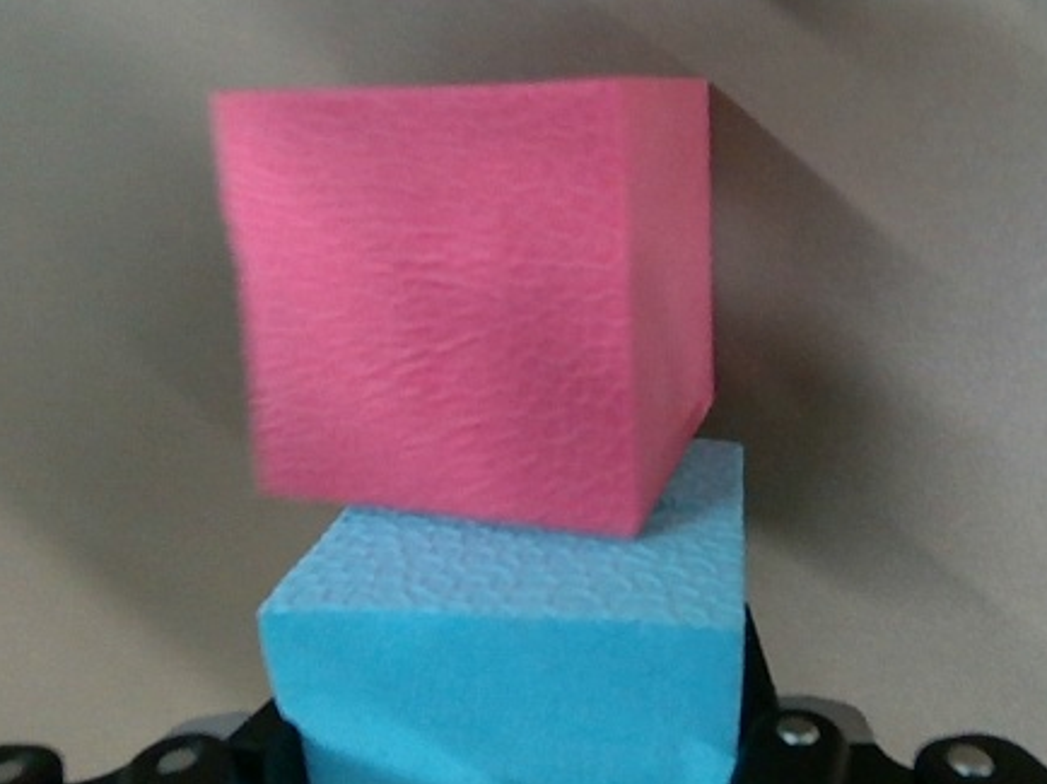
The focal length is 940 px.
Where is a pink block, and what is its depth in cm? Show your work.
Pixel: (474, 264)
Opposite edges: (460, 87), (468, 517)
Size in the image = √((468 − 460)² + (517 − 87)²) = 430 px
True size ≈ 5.9 cm
Distance = focal length × true size / size in the image = 940 × 5.9 / 430 = 12.9 cm
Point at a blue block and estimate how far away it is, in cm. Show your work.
Pixel: (512, 700)
Opposite edges: (266, 660), (741, 660)
Size in the image = 741 − 266 = 475 px
True size ≈ 5.8 cm
Distance = focal length × true size / size in the image = 940 × 5.8 / 475 = 11.5 cm
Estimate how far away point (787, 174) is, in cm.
16.3
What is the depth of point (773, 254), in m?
0.167
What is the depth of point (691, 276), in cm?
15.5
